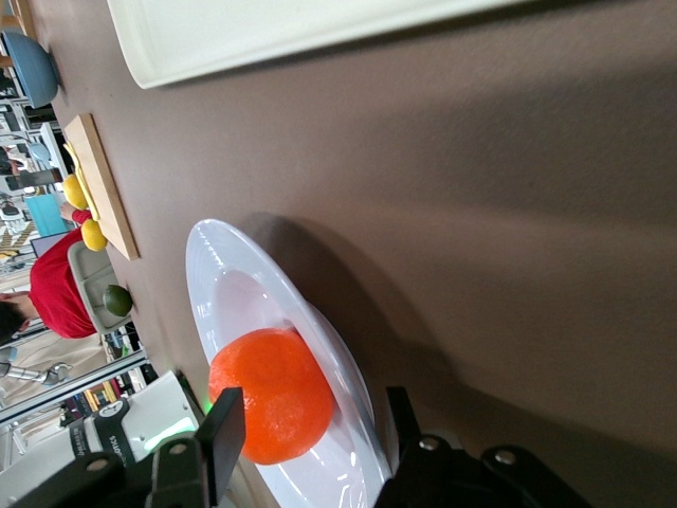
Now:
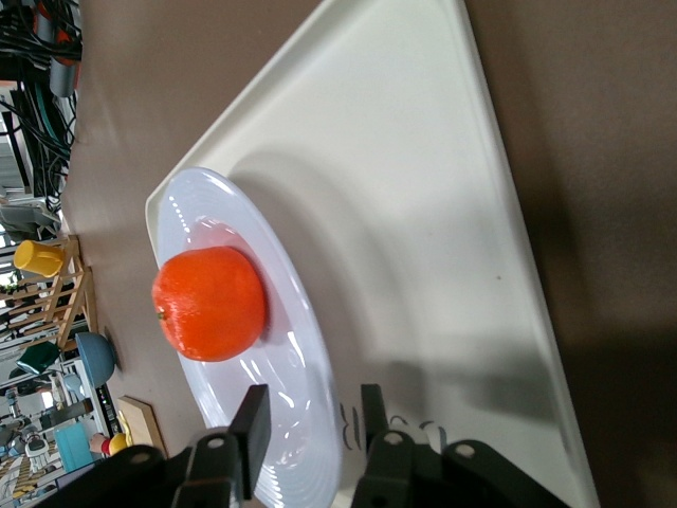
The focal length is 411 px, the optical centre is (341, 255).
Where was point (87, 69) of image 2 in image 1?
out of view
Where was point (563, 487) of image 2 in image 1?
out of view
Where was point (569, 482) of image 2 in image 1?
out of view
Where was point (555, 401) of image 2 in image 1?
out of view
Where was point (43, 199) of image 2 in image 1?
out of view
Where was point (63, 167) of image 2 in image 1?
out of view
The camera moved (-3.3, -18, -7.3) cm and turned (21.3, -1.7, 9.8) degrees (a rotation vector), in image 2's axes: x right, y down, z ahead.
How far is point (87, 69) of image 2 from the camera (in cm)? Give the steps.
Same point in image 1: out of view, so can't triangulate
Depth by eye ≈ 52.4 cm
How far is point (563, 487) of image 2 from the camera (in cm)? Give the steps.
Same point in image 1: out of view, so can't triangulate
Depth by eye ≈ 13.9 cm
